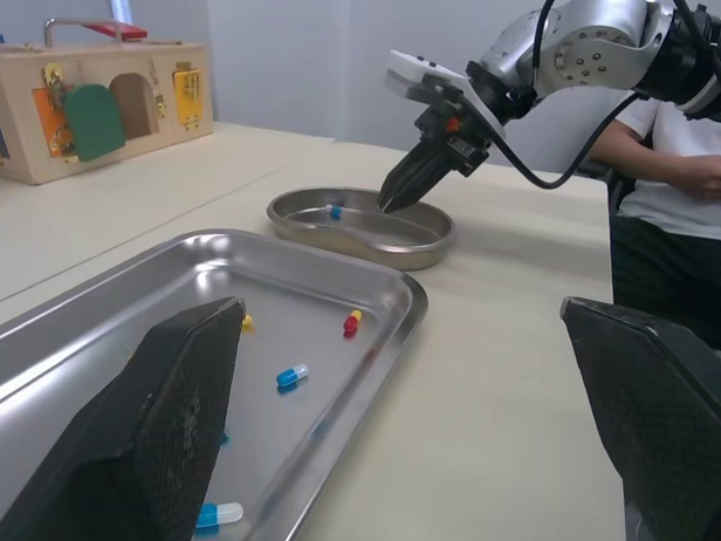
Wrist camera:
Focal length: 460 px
- farther from viewpoint the spot at pixel (261, 409) vs the person at pixel (691, 162): The person at pixel (691, 162).
- lens-to-spot at pixel (574, 231) distance: 18.3 in.
- the spot at pixel (604, 241) depth (from camera): 17.5 in.
- direct distance the spot at pixel (604, 241)–the person at pixel (691, 162): 30.6 in.
- the spot at pixel (512, 390) observed depth: 10.3 in.
- farther object (the spot at pixel (506, 367) | the spot at pixel (172, 391)): The spot at pixel (506, 367).
- distance from camera to the spot at pixel (570, 335): 3.9 in.
